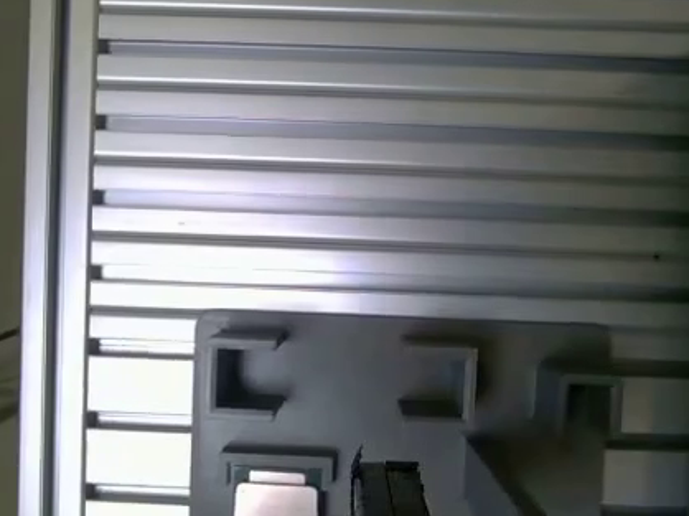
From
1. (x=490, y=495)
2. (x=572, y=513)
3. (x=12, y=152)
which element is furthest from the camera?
(x=12, y=152)

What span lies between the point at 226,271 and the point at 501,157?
0.515 feet

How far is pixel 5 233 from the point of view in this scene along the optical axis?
45.88 inches

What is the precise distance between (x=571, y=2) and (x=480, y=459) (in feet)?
0.78

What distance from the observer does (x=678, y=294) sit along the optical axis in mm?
344

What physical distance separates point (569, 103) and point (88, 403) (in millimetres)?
302

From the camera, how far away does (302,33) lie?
34.8 centimetres

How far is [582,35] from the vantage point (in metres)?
0.35

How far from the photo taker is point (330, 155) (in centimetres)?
34.7

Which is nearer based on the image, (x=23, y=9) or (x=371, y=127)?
(x=371, y=127)

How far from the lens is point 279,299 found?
0.34 metres

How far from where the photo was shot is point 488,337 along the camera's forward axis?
341 millimetres

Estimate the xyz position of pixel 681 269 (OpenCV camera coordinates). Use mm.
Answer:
(178, 6, 345)

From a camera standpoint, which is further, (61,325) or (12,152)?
(12,152)

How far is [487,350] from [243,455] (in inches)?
5.41

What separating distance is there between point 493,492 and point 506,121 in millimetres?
187

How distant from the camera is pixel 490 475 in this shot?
28.3 cm

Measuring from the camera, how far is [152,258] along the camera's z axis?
346 mm

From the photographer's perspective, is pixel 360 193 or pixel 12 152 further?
pixel 12 152

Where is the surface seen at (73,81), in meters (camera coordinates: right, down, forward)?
(-0.144, -0.094, 0.348)

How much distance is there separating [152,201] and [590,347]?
24.4 cm

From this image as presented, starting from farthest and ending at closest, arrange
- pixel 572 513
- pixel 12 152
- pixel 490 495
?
pixel 12 152 > pixel 572 513 > pixel 490 495

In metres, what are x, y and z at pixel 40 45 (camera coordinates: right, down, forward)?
(-0.162, -0.113, 0.347)
